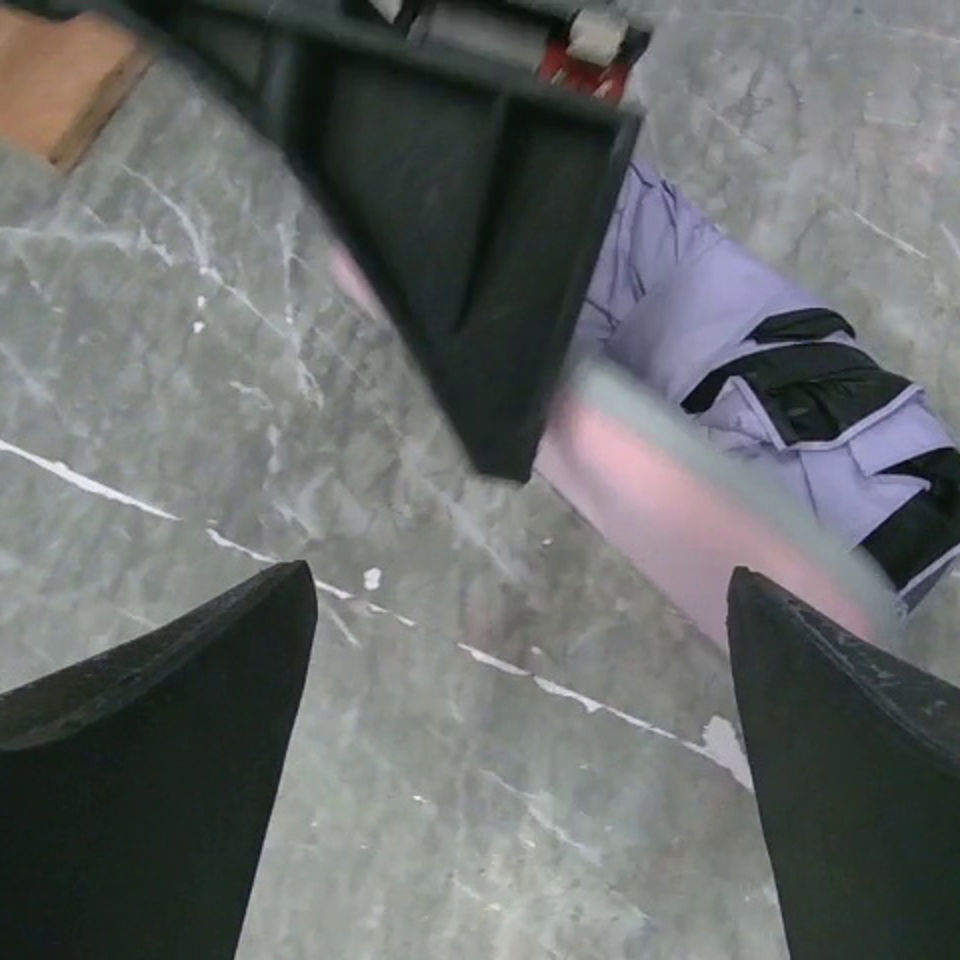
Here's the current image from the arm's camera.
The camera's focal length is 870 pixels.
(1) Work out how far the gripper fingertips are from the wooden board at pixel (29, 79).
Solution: Estimated at 345 millimeters.
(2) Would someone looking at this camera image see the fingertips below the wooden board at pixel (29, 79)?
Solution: Yes.
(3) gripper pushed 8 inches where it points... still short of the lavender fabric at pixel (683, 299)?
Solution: No
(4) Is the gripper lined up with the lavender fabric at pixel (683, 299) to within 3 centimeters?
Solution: No
